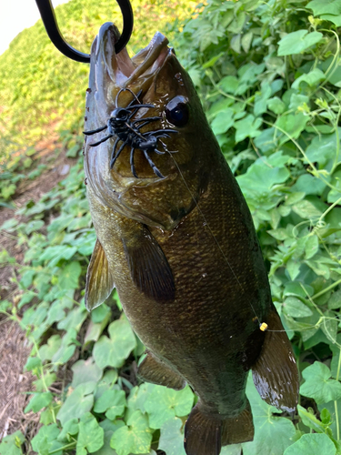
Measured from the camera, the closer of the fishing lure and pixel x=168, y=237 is the fishing lure.
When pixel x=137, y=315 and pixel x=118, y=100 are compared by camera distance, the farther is pixel x=137, y=315.
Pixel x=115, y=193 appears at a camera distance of 0.316 meters.
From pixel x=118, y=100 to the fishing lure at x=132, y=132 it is 0.030 meters.
